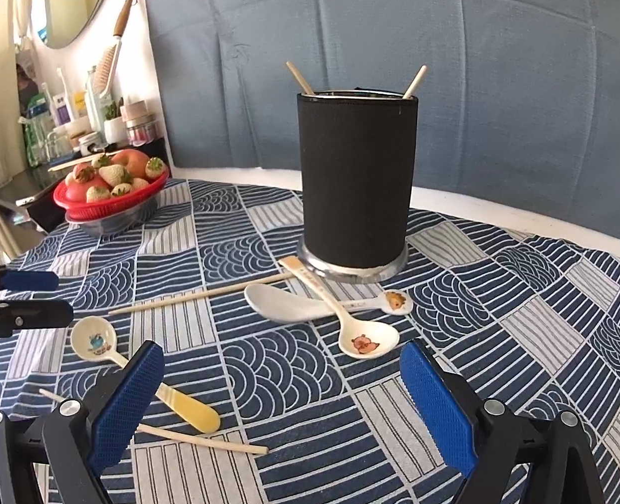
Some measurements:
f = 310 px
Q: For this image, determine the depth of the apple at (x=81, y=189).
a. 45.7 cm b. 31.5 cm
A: b.
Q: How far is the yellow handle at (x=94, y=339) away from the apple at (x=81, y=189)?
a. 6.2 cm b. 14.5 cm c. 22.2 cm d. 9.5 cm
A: c.
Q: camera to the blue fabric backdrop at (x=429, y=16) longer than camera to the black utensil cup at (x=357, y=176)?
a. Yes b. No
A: a.
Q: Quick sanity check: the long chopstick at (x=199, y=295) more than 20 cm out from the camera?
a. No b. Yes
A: b.
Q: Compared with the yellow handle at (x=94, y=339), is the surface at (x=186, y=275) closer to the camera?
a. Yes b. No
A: b.
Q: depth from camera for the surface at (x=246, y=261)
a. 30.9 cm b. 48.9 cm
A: a.
